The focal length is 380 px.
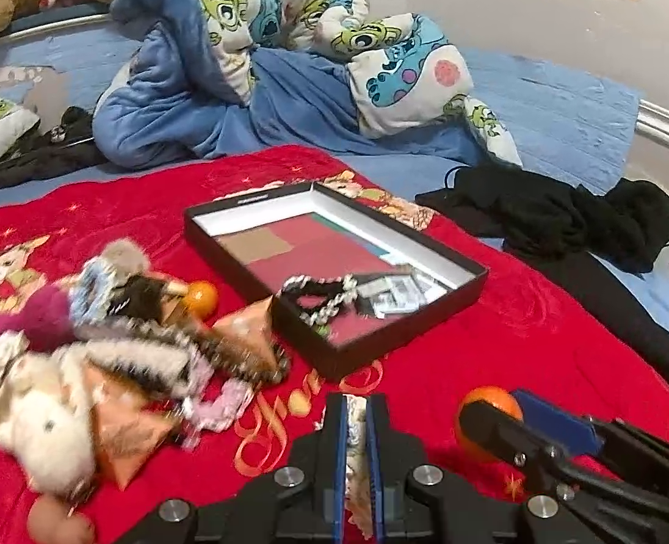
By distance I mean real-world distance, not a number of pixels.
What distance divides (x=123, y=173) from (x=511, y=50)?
1163 millimetres

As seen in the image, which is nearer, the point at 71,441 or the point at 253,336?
the point at 71,441

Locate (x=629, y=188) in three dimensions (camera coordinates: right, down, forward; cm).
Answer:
(59.8, -18.7, 57.9)

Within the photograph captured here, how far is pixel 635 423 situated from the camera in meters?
0.24

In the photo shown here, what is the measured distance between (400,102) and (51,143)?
0.99 m

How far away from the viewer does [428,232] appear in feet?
1.71

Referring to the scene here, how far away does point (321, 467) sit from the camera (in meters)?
0.08

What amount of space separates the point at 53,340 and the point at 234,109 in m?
0.80

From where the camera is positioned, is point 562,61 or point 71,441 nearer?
point 71,441

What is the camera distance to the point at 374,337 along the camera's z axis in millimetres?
275

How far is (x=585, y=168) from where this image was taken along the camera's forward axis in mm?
833

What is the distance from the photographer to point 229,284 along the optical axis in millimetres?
379

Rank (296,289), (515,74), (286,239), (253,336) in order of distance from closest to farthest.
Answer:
(253,336)
(296,289)
(286,239)
(515,74)

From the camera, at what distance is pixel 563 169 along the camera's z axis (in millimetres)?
896

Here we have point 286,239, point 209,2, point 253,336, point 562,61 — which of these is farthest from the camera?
point 562,61

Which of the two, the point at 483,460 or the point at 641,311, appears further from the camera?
the point at 641,311

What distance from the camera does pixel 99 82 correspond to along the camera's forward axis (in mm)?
973

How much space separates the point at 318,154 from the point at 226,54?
1.147 feet

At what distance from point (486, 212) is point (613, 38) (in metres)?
0.72

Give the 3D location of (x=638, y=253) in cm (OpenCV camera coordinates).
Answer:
(54.1, -4.8, 50.7)

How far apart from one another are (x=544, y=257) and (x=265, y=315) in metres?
0.43

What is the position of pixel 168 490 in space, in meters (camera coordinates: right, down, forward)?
(-0.104, 0.130, 0.183)

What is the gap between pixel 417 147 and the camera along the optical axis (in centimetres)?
102.3
